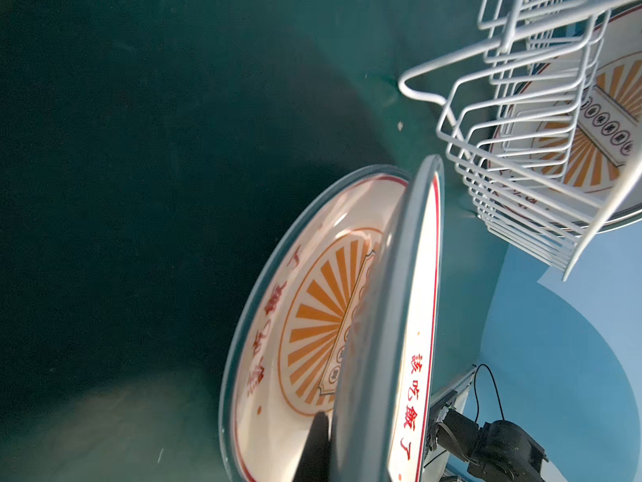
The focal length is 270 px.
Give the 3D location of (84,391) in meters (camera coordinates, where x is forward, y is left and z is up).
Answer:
(0.088, 0.076, -0.045)

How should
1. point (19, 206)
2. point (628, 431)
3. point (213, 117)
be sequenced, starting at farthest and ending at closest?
point (628, 431) > point (213, 117) > point (19, 206)

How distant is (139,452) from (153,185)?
0.310 feet

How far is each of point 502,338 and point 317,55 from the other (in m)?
0.779

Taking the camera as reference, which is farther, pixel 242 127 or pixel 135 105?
pixel 242 127

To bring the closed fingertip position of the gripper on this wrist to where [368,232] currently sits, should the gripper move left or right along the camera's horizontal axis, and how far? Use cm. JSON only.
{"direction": "right", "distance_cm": 2.3}

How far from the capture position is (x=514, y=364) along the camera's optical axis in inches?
24.91

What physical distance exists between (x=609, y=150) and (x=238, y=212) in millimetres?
331

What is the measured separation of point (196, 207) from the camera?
10.1 cm

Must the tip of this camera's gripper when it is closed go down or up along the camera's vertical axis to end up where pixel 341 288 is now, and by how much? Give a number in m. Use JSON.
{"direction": "up", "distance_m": 0.031}

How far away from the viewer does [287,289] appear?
0.127 m

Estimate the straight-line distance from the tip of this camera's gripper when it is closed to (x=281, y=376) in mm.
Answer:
59

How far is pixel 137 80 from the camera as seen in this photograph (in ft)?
0.274

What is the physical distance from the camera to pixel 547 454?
0.565 metres

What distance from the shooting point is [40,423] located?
0.268 feet

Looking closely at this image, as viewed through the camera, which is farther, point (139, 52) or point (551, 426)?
point (551, 426)

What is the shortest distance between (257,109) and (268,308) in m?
0.073

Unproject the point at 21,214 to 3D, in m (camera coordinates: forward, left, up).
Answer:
(0.073, 0.074, 0.006)

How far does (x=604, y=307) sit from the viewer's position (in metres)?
0.550

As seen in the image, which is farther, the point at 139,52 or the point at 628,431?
the point at 628,431

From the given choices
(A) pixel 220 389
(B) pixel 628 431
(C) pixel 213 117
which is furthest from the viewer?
(B) pixel 628 431

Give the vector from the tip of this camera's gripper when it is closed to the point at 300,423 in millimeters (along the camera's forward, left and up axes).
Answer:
(64, 17, -43)

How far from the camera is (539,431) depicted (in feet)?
1.911

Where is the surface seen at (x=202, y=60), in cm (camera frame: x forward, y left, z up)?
(9.3, 3.7, 5.3)

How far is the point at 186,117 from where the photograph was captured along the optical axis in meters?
0.094

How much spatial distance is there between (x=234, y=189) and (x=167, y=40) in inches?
1.73
